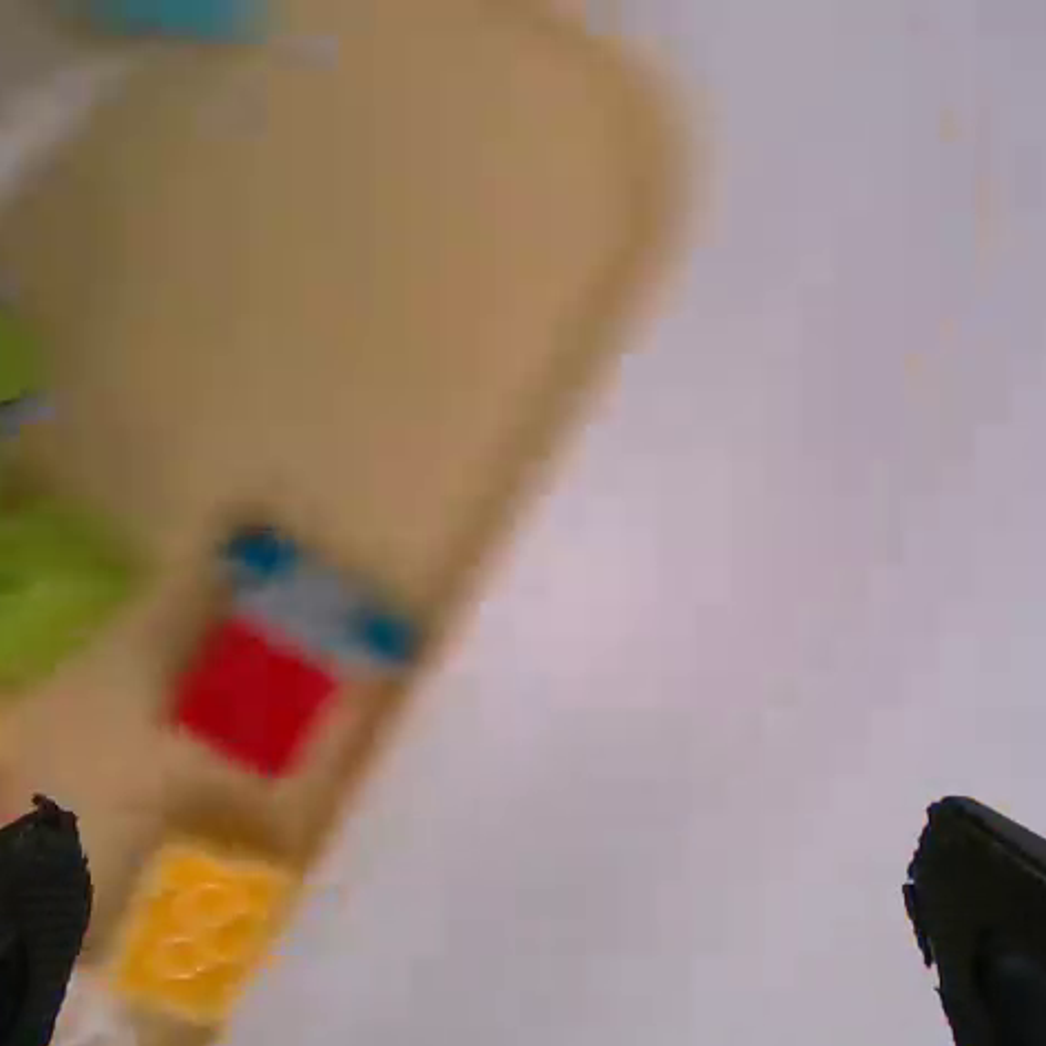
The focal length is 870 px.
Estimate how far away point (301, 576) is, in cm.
21.1
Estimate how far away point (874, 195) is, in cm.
21.4
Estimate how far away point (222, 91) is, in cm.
18.3
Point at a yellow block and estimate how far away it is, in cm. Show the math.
Location: (200, 927)
Endpoints: (132, 906), (265, 960)
Apparent span = √((265 - 132)² + (960 - 906)²) = 144 px
Actual span ≈ 4.0 cm
Depth = focal length × actual span / apparent span = 870 × 4.0 / 144 = 24.2 cm
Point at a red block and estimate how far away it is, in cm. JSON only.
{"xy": [253, 693], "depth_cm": 21.0}
